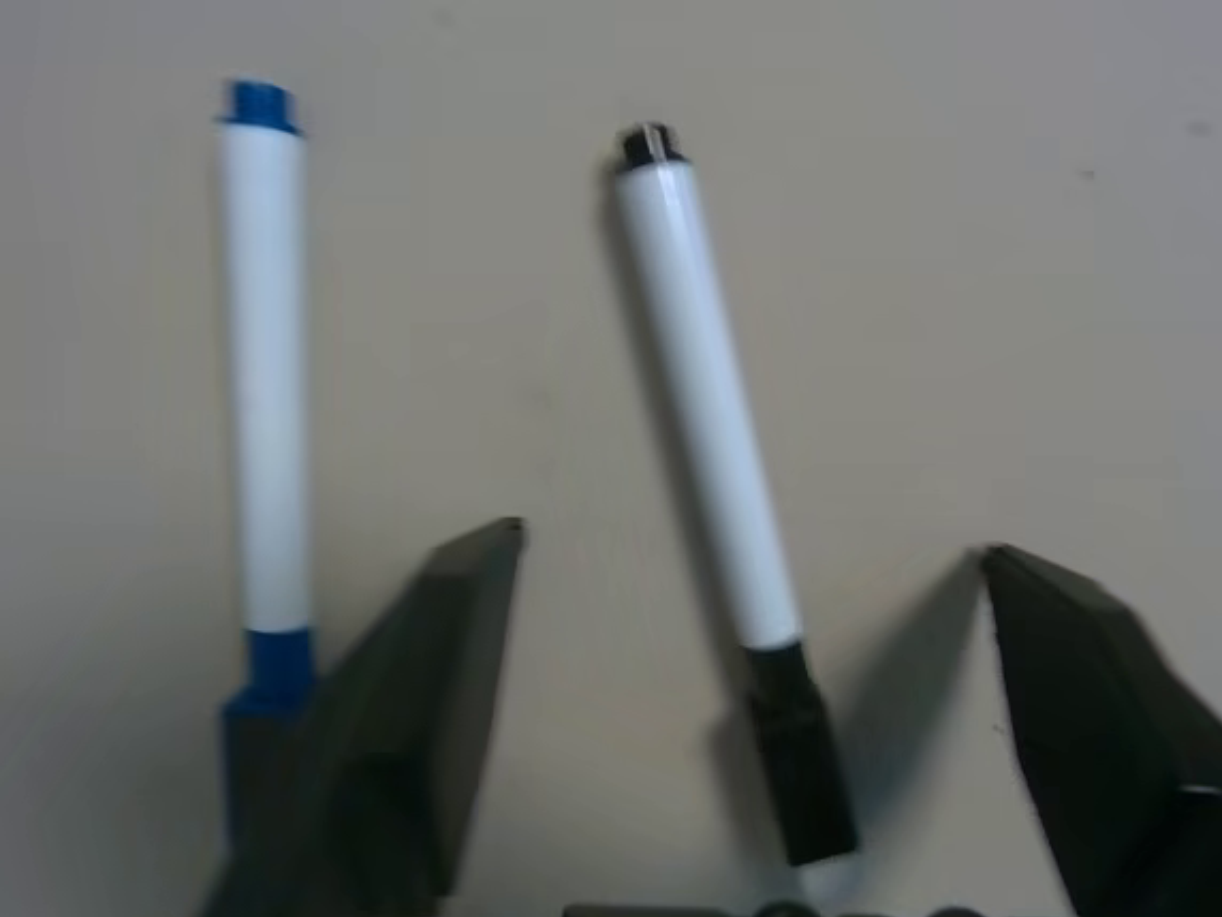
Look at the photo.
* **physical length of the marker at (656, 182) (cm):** 11
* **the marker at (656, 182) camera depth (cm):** 12
